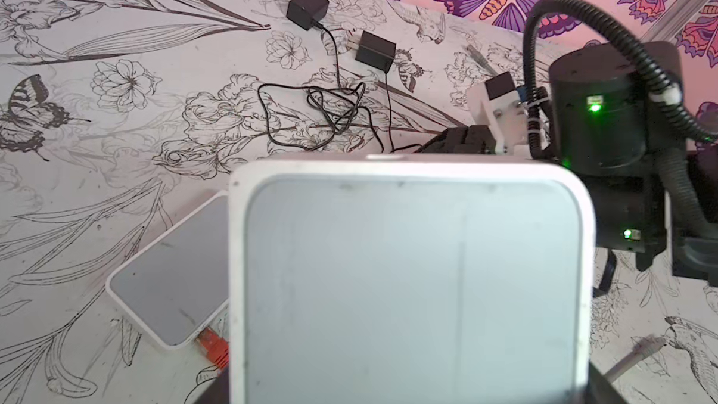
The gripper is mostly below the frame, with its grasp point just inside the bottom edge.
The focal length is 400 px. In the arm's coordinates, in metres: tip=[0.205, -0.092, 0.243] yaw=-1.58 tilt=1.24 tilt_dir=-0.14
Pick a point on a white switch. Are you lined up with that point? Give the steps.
White switch: pixel (409, 328)
Going straight down, the gripper lands at: (402, 383)
Offset right in the image: about -0.009 m
Offset up in the image: about 0.003 m
Image right, in the arm's axes = (cos(yaw), sin(yaw)) = (cos(-1.58), sin(-1.58)) = (-0.009, -1.000)
Image up, in the arm's axes = (-sin(yaw), cos(yaw)) = (1.000, -0.009)
Move = offset right * image right + offset up * image up = -0.009 * (-0.009, -1.000) + 0.003 * (1.000, -0.009) = (0.003, 0.009) m
New position = tip + move = (0.205, -0.092) + (0.003, 0.009) = (0.208, -0.083) m
Distance to move = sqrt(0.003^2 + 0.009^2) = 0.009 m
Lined up (within 0.02 m)? 0.009 < 0.02, so yes
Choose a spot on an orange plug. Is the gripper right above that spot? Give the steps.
Orange plug: pixel (213, 347)
Going straight down, the gripper lands at: (402, 383)
Offset right in the image: about -0.051 m
Offset up in the image: about 0.073 m
Image right, in the arm's axes = (cos(yaw), sin(yaw)) = (cos(-1.58), sin(-1.58)) = (-0.009, -1.000)
Image up, in the arm's axes = (-sin(yaw), cos(yaw)) = (1.000, -0.009)
Move = offset right * image right + offset up * image up = -0.051 * (-0.009, -1.000) + 0.073 * (1.000, -0.009) = (0.073, 0.050) m
New position = tip + move = (0.205, -0.092) + (0.073, 0.050) = (0.278, -0.042) m
Distance to move = sqrt(0.073^2 + 0.050^2) = 0.088 m
Lined up (within 0.02 m)? 0.088 >= 0.02, so no
